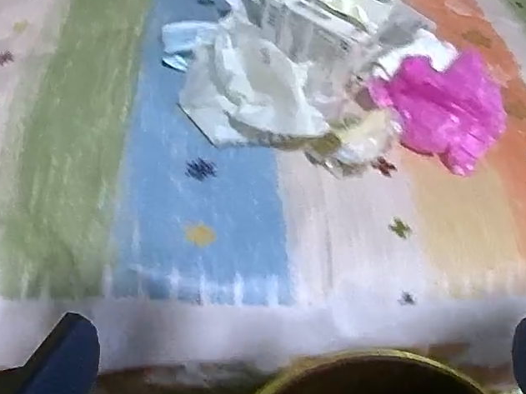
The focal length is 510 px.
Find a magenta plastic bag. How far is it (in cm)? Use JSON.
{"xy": [452, 112], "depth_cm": 41.3}
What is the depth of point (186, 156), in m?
0.383
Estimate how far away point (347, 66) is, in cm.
42.1
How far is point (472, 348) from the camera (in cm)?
39.0
